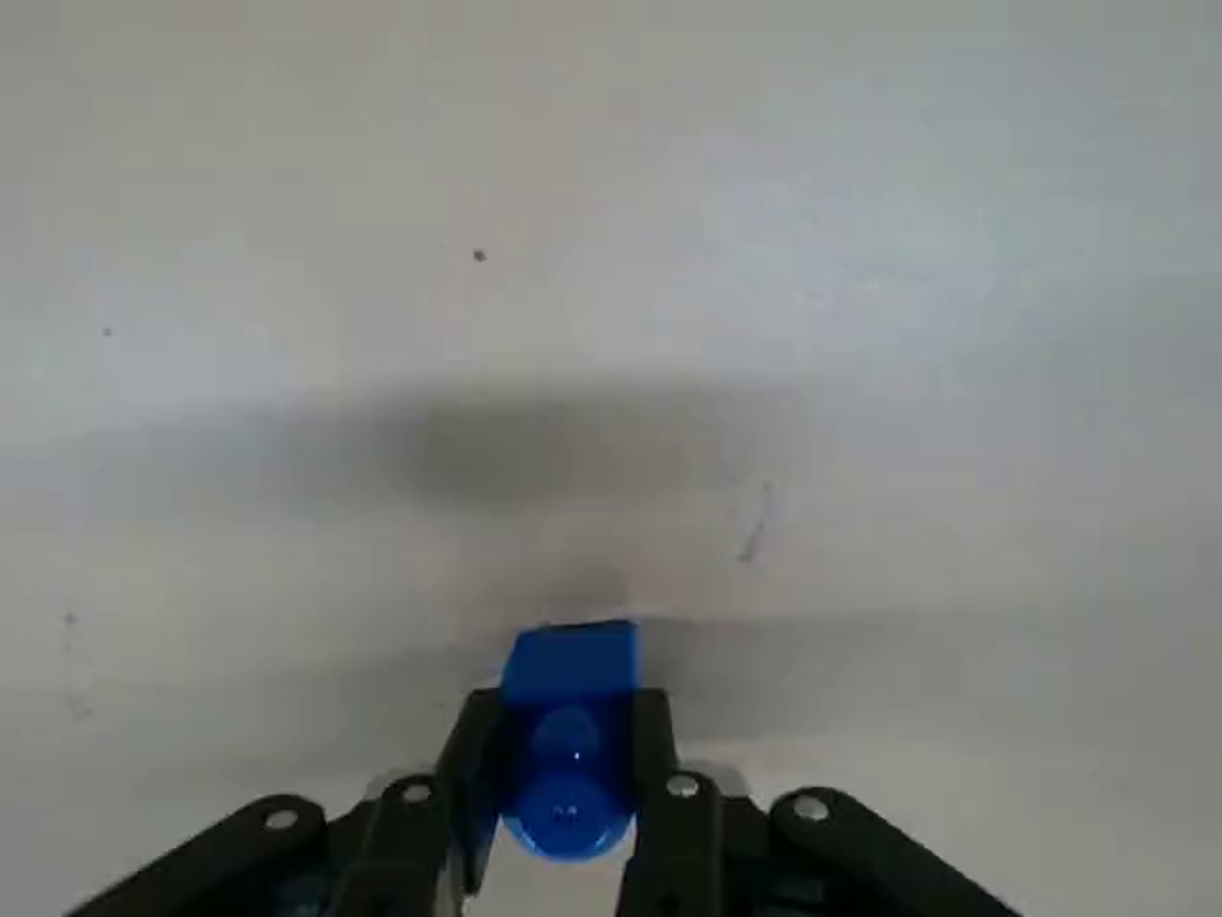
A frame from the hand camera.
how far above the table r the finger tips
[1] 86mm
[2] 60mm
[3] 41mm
3
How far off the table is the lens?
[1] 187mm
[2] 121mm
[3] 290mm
1
